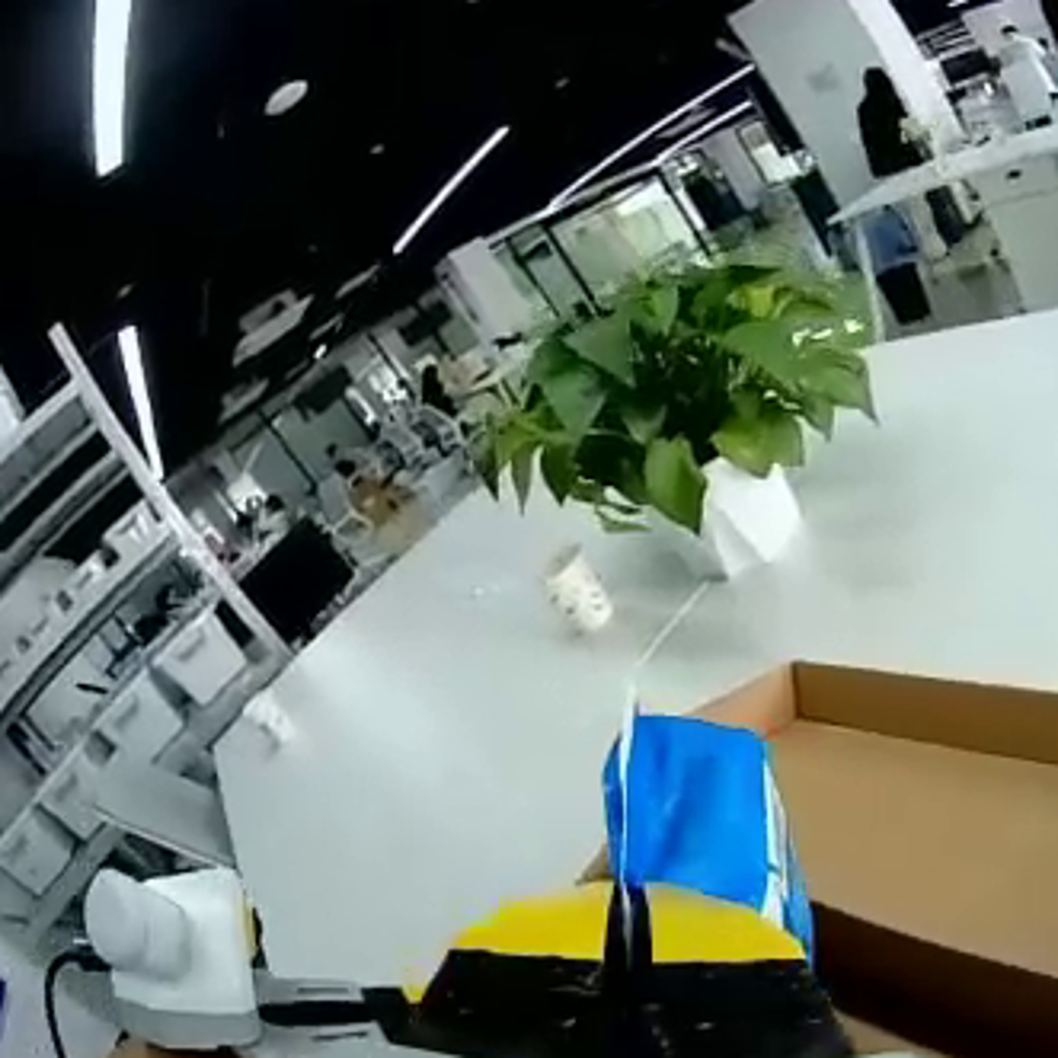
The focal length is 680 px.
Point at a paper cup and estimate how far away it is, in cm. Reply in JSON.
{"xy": [576, 589], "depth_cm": 73.2}
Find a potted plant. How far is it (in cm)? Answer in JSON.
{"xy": [669, 401], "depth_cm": 56.2}
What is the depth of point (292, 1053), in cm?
20.9
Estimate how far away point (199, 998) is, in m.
0.18
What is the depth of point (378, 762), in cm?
77.8
